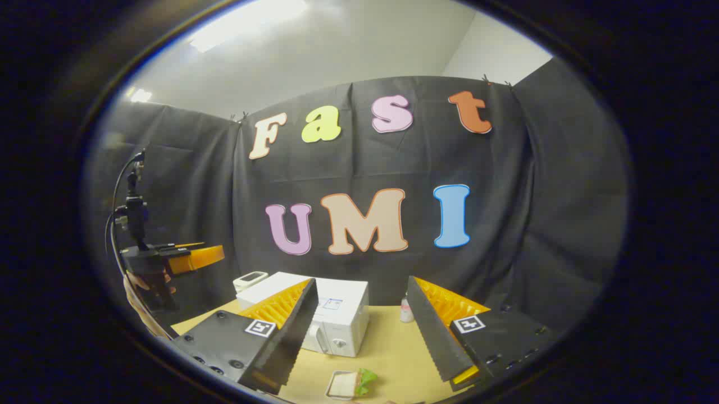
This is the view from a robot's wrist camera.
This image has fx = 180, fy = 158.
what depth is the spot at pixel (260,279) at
The spot at pixel (260,279) sits about 30.3 inches away.

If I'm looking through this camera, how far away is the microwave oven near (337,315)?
About 16.7 inches.

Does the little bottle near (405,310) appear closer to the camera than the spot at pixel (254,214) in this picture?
Yes

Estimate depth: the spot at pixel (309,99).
The camera is 32.7 inches from the spot at pixel (309,99).

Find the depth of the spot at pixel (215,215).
Roughly 33.1 inches.

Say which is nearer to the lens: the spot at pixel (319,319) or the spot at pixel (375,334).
The spot at pixel (319,319) is closer to the camera.

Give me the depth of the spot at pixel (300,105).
Depth: 33.2 inches.

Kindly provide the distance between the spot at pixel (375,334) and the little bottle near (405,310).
About 6.7 inches apart.

